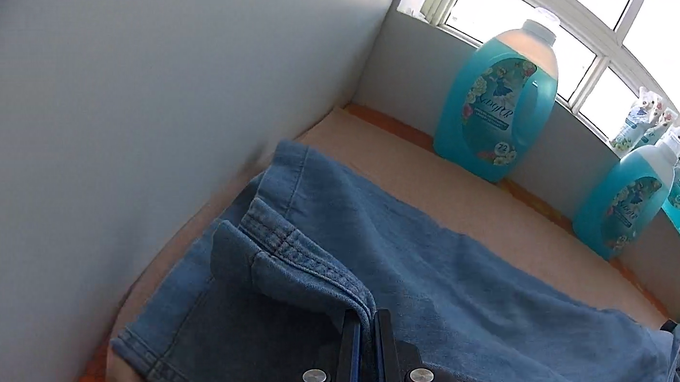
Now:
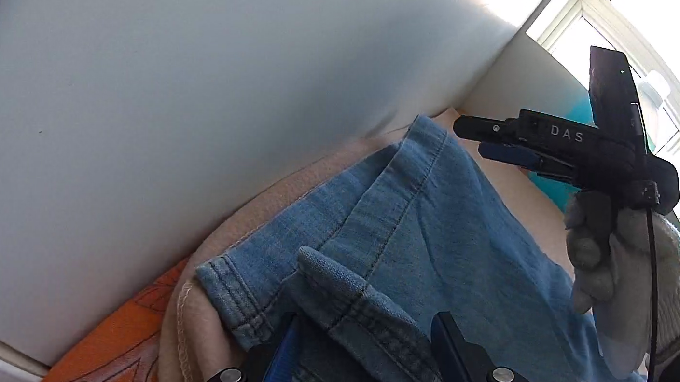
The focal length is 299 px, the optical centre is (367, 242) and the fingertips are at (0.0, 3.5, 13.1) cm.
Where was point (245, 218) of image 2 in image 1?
[142, 290]
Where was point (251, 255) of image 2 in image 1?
[149, 318]
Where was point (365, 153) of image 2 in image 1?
[235, 191]
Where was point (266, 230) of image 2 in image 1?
[157, 295]
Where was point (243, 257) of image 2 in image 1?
[144, 321]
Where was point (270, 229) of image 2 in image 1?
[160, 293]
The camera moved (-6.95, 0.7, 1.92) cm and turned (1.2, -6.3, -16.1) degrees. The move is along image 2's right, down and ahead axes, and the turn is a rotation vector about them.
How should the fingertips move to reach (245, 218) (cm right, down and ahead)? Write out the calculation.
Same point in image 1: (142, 290)
Lens distortion: too large to triangulate
Estimated depth ≈ 15.1 cm
Right of the camera ≈ -6.5 cm
Down from the camera ≈ -1.3 cm
Offset = (right, down, depth) - fingertips = (-6.5, -1.3, 15.1) - (0.0, 3.5, 13.1) = (-6.5, -4.8, 2.0) cm
Would closing now pinch that exact spot? no
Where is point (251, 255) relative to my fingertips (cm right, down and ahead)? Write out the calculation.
Same point in image 1: (149, 318)
Lens distortion: too large to triangulate
Estimated depth ≈ 13.1 cm
Right of the camera ≈ -5.4 cm
Down from the camera ≈ 0.6 cm
Offset = (right, down, depth) - fingertips = (-5.4, 0.6, 13.1) - (0.0, 3.5, 13.1) = (-5.4, -2.9, 0.0) cm
Would closing now pinch that exact spot? no
